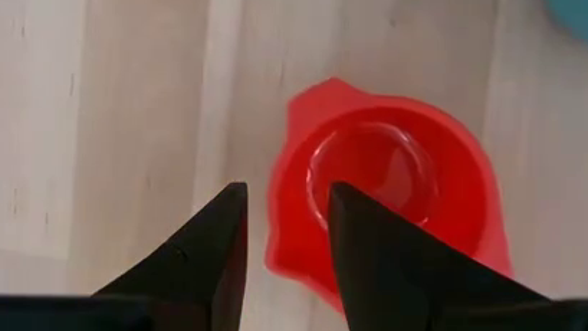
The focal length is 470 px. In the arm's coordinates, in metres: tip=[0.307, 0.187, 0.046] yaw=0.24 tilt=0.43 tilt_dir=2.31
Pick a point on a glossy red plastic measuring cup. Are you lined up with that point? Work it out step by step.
Glossy red plastic measuring cup: at (384, 143)
Where the gripper would land: (302, 181)
Offset right in the picture ≈ 0.027 m
Offset up in the picture ≈ 0.012 m
Picture right, in the arm's axes = (cos(yaw), sin(yaw)) = (cos(0.24), sin(0.24)) = (0.971, 0.238)
Picture up, in the arm's axes = (-sin(yaw), cos(yaw)) = (-0.238, 0.971)
Move = offset right × picture right + offset up × picture up = 0.027 × (0.971, 0.238) + 0.012 × (-0.238, 0.971) = (0.023, 0.018) m
Goal = tip + move = (0.307, 0.187) + (0.023, 0.018) = (0.330, 0.205) m
Distance to move = √(0.023² + 0.018²) = 0.029 m
Lined up (within 0.02 m)? 0.029 ≥ 0.02, so no
